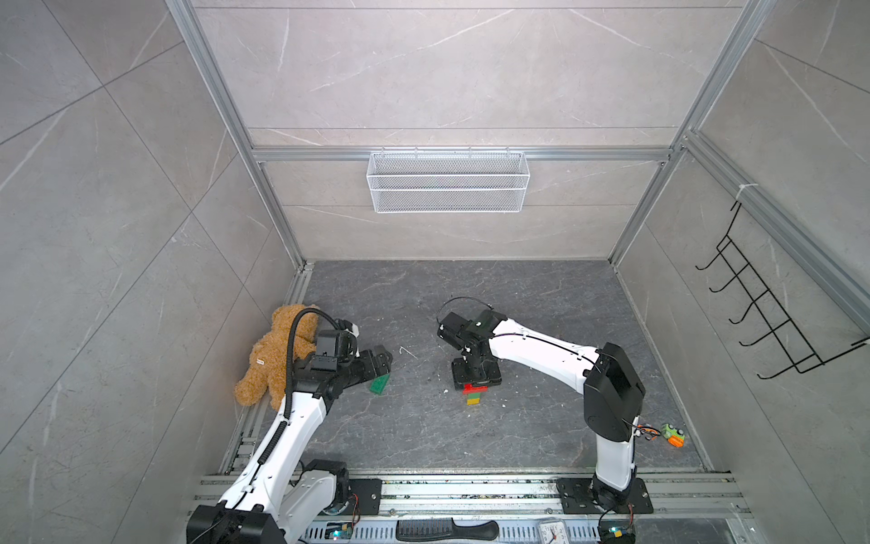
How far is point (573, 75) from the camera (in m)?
0.800
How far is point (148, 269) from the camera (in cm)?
63.0
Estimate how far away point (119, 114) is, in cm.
57.5
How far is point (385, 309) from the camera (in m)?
1.099
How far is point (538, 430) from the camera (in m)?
0.852
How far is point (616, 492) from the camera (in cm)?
63.5
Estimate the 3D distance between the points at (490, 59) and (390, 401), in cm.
88.8
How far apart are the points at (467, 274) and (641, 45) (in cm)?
76.3
